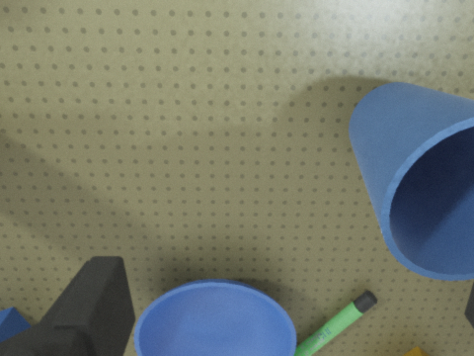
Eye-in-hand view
What's nearer the camera in this picture, the bowl at 214,323 or the cup at 456,177? the cup
Range to point 420,311? roughly 27.2 centimetres
Estimate the depth separation of the pen at 336,324 relative to point 191,82. roughly 6.5 centimetres
What's the distance from my viewpoint to point 287,43? roughly 19.1 centimetres
